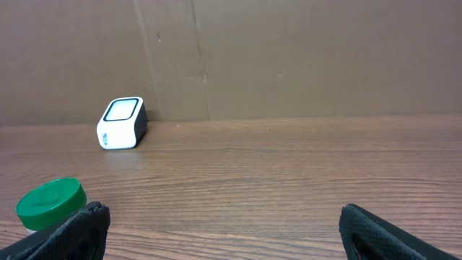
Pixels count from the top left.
How far does the arm still need to advance before the fingertips are even with the green-lidded jar?

About 134 millimeters

What is the lateral distance, with direction, from the gripper tips to the green-lidded jar?

208 millimeters to the left

